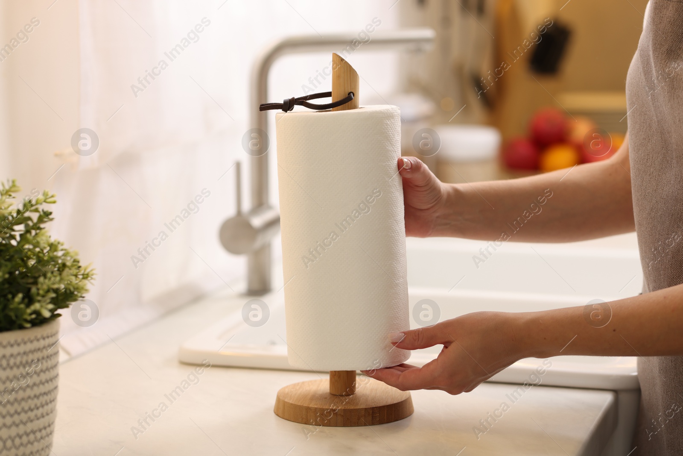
| point [72, 267] vs point [479, 201] nearer | point [72, 267] |
| the wooden paper towel holder depth (m) | 0.945 |
| the paper towel roll depth estimate (m) | 0.892 |
